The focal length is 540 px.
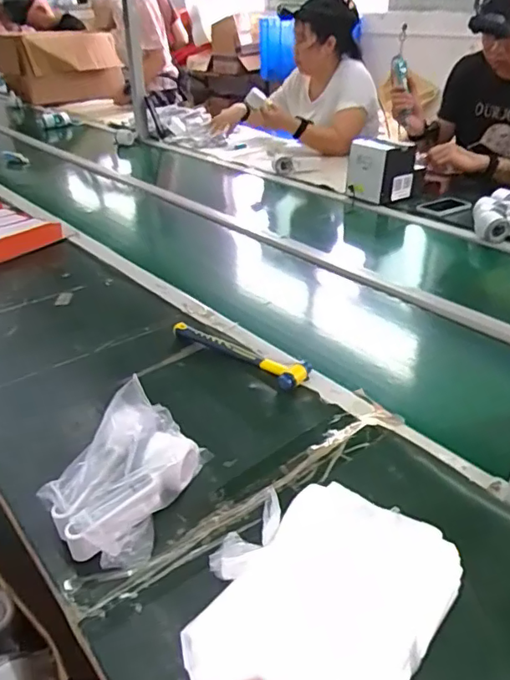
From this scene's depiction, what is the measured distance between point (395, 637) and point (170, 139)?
2116 mm

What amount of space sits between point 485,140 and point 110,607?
1.729 m

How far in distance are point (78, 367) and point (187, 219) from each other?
87.3 cm

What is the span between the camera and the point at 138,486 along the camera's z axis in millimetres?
549

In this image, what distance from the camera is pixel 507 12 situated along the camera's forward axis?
1.353 meters

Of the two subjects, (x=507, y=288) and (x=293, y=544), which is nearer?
(x=293, y=544)

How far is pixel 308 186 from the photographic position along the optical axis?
5.370 feet

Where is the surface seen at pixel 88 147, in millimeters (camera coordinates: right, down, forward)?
(-774, -889, 2541)

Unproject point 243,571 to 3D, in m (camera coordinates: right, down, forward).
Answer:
(-0.010, 0.199, 0.462)

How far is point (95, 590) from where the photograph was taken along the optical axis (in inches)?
19.90

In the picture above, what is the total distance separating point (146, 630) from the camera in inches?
19.01

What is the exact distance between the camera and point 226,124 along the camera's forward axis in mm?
2042

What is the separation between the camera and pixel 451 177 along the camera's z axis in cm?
157.3

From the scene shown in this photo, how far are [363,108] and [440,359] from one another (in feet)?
3.746

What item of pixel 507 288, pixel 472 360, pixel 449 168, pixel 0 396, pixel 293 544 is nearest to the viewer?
pixel 293 544

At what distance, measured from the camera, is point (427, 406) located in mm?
2513

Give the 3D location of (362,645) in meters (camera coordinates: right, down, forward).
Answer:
(0.083, 0.236, 0.416)

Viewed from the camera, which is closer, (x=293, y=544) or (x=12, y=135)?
(x=293, y=544)

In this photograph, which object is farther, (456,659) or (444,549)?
(444,549)

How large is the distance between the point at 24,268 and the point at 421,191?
1.103 metres

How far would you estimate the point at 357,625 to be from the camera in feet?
1.412

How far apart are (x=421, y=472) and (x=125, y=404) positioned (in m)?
0.342

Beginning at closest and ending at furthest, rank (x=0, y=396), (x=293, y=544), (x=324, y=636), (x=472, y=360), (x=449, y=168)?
(x=324, y=636), (x=293, y=544), (x=0, y=396), (x=449, y=168), (x=472, y=360)
